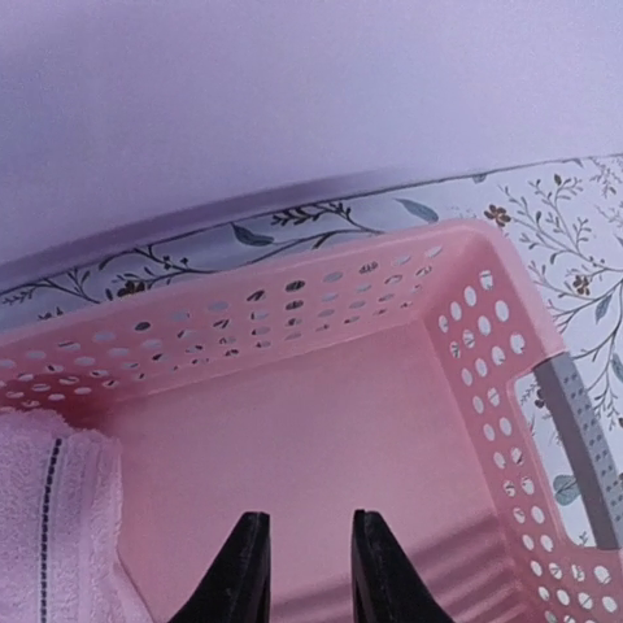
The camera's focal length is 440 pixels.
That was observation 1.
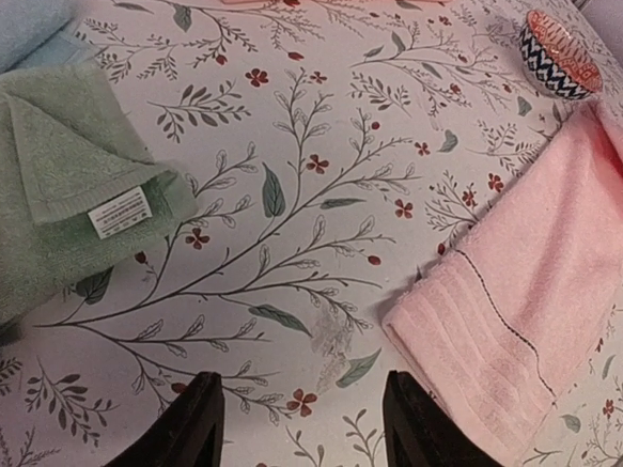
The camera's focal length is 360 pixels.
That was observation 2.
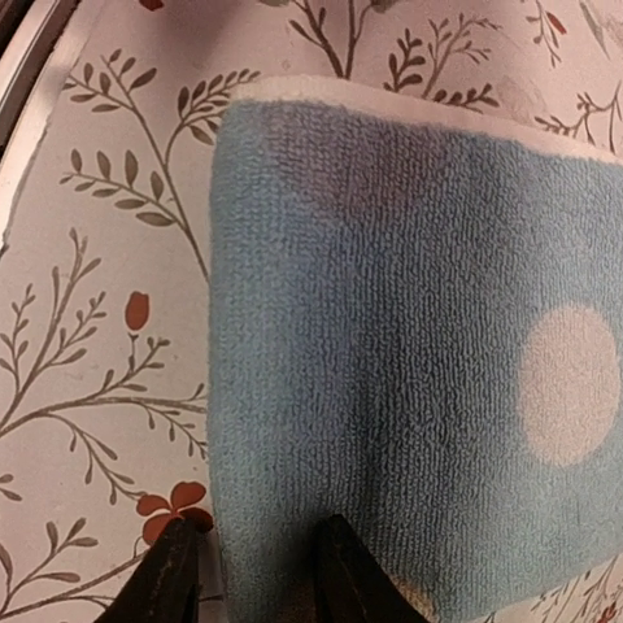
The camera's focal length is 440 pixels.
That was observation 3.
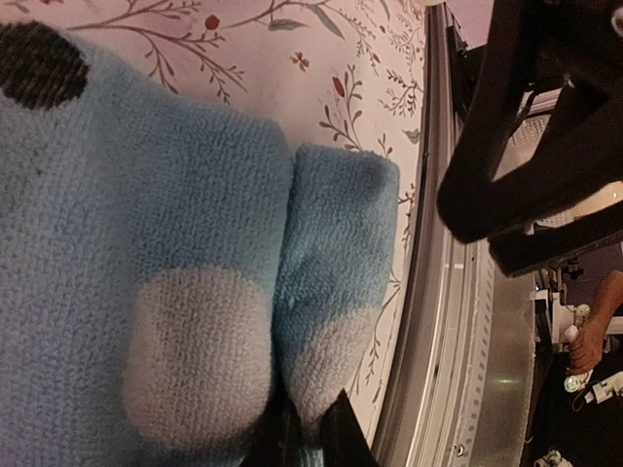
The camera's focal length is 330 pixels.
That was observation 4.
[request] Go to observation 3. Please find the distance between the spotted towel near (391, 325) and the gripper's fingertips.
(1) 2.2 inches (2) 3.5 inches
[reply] (1) 2.2 inches
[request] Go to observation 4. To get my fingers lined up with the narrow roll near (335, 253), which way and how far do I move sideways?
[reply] Right by 0.3 inches
